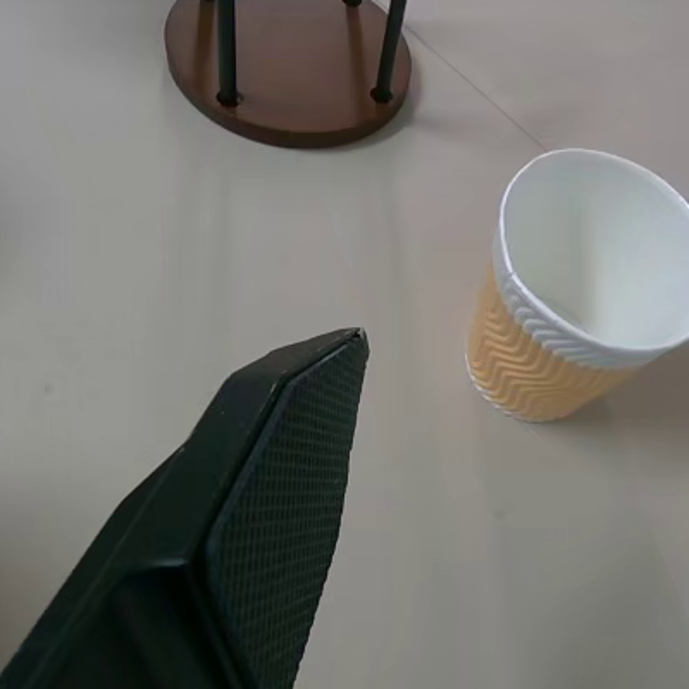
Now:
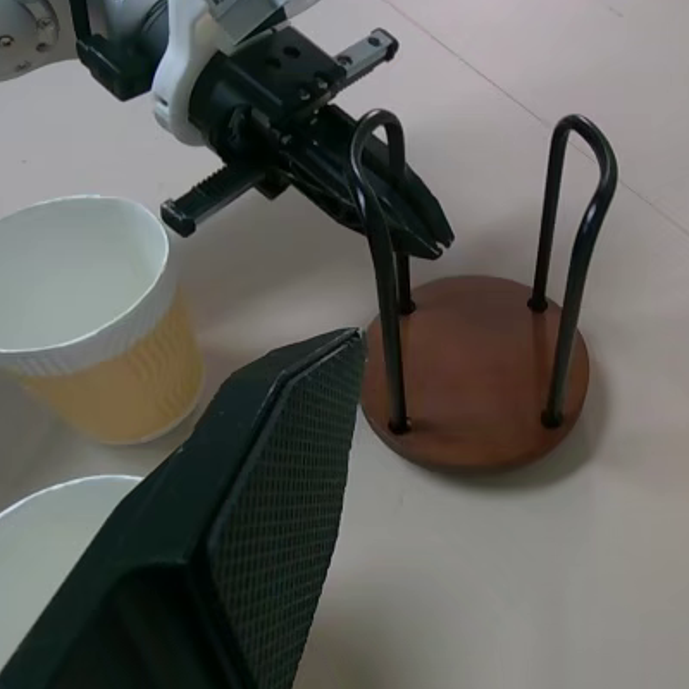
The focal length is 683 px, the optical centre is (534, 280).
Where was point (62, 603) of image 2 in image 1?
on the gripper
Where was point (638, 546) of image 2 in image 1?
[371, 433]
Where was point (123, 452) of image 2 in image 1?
out of view
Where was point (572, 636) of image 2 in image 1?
hidden
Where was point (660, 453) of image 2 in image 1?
[406, 326]
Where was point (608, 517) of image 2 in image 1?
hidden
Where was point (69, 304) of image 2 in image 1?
out of view
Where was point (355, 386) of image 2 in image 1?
on the gripper
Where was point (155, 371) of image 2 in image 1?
out of view
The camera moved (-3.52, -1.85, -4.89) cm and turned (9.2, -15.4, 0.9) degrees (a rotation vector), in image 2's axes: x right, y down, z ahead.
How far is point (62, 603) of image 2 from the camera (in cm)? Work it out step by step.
Match in image 1: it moves with the camera, so can't triangulate
Depth ≈ 5.4 cm
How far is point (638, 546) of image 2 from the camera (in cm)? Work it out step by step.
Match in image 1: (371, 433)
Lens distortion: small
Without the rotation = (371, 433) rotated by (-9.2, 15.4, -0.9) degrees = (558, 549)
Parallax in x = 558 − 638 = -80 px
Pixels from centre = 558 − 534 = 24 px
Depth = (focal length × move right − pixels from centre × move ahead) ÷ parallax = (683 × (-3.52) − 24 × (-4.89)) ÷ (-80) = (-2404.16 − (-117.36)) ÷ (-80) = -2286.8 ÷ (-80) = 28.6 cm
